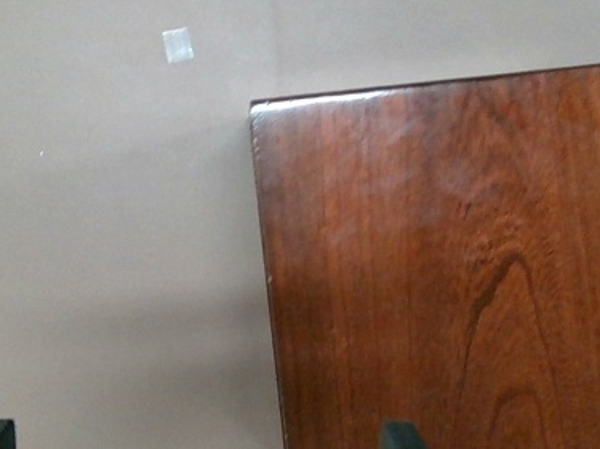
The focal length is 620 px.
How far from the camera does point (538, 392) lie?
0.42 m

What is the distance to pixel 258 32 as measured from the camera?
57.4cm

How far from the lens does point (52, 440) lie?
602 millimetres

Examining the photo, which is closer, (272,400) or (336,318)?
(336,318)

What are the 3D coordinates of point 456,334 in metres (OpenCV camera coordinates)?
(0.099, 0.070, 0.410)

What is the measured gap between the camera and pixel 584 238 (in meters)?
0.41

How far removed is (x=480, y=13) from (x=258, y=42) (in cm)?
21.1

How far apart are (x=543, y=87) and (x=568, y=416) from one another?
213mm

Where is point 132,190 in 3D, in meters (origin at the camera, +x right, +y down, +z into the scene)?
(-0.161, -0.032, 0.580)

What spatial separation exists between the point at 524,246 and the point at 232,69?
0.31 meters

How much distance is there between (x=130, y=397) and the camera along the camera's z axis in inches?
23.83

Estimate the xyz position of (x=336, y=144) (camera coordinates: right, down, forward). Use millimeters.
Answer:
(22, -50, 387)

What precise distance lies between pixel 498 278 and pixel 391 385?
0.317 ft

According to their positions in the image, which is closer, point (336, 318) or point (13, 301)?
point (336, 318)

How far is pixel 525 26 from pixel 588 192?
25.6 cm

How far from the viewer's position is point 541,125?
1.311ft

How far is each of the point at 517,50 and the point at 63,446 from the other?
1.926 feet

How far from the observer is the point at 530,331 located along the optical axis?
415 mm

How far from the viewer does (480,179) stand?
1.311ft

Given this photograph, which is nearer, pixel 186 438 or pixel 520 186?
pixel 520 186

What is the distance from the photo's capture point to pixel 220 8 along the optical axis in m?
0.57
